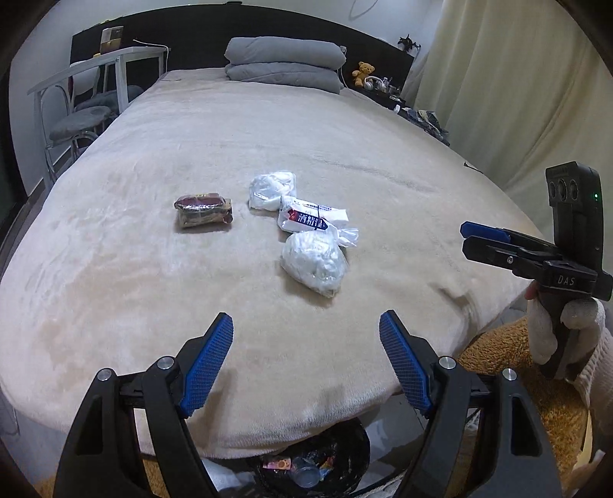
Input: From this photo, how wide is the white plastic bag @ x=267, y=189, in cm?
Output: 5.2 centimetres
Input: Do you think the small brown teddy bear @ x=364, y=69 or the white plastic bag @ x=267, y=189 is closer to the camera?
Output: the white plastic bag
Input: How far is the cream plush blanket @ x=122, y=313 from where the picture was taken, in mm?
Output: 144 millimetres
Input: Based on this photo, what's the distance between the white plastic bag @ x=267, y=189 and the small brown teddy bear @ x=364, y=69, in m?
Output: 2.113 metres
